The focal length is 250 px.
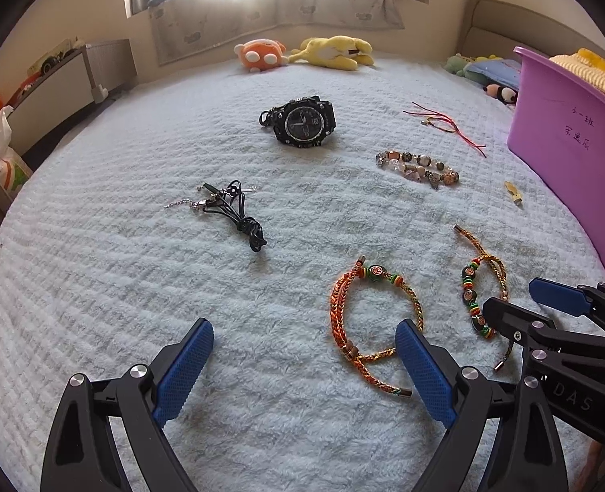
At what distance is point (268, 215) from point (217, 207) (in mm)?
42

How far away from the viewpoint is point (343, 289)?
0.128 m

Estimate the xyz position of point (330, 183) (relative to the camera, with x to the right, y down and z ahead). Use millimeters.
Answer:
(22, -50, 192)

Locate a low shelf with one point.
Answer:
[51, 93]

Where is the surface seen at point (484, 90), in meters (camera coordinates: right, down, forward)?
(0.675, -0.589, 0.586)

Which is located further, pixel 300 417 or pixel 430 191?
pixel 430 191

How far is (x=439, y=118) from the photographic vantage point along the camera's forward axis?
313 millimetres

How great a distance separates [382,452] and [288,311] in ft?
0.283

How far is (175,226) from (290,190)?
0.306 ft

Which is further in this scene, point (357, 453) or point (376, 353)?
point (376, 353)

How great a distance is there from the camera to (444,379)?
0.066 m

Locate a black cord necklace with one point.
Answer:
(233,210)

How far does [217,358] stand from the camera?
4.25 inches

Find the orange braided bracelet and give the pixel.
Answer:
(368, 318)

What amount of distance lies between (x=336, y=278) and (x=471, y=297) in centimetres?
8.5

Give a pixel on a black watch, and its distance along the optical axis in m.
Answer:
[302, 121], 0.225 m

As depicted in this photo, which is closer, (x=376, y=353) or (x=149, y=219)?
(x=376, y=353)

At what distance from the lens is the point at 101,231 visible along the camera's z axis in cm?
17.1

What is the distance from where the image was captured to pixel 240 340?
0.114 m

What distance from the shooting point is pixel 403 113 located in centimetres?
31.5

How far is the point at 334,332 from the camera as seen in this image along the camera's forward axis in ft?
0.367

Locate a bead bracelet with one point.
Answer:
[418,168]
